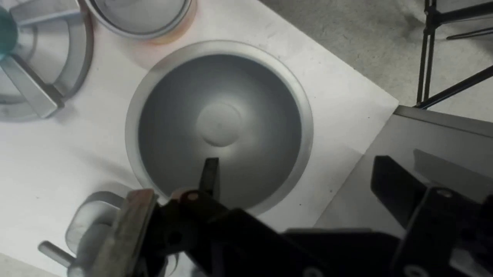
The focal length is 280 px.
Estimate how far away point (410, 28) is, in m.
1.022
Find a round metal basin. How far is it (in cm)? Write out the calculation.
Location: (219, 83)
Edge pixels: (129, 105), (312, 141)
Apparent size = sqrt((312 - 129)**2 + (141 - 105)**2) = 187 px
Real size ~ 16.6 cm
Depth = focal length * real size / apparent size = 280 * 16.6 / 187 = 24.9 cm
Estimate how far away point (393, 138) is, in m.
0.247
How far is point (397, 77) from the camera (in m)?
1.057
